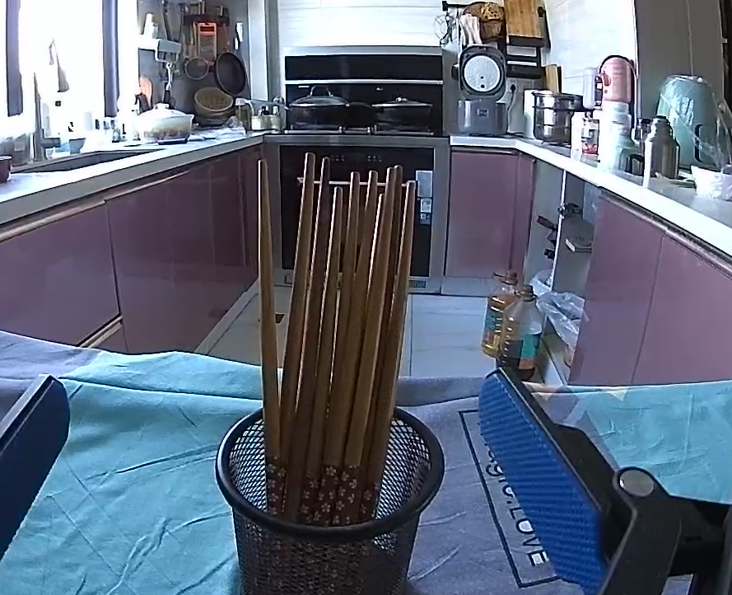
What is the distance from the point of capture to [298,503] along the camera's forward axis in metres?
0.21

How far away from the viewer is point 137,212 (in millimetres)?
1241

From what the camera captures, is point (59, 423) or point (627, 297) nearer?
point (59, 423)

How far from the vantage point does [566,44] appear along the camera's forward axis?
2.23 metres

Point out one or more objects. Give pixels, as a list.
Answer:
- black mesh cup [331,542]

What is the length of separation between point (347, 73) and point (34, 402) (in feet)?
8.98

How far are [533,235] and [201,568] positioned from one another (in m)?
2.09

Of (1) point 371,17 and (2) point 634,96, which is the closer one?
(2) point 634,96

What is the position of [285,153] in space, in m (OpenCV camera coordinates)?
(-0.383, -0.696, 2.365)

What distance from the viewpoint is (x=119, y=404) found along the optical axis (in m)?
0.34

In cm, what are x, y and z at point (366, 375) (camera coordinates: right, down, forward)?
(0.1, 3.4, 22.0)

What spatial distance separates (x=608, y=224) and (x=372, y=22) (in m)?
1.98

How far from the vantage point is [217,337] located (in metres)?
1.98

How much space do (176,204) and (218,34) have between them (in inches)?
61.41

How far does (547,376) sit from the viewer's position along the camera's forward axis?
1754 mm

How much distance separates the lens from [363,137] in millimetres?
2298

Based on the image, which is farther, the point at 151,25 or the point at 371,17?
the point at 371,17

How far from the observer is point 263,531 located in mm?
161
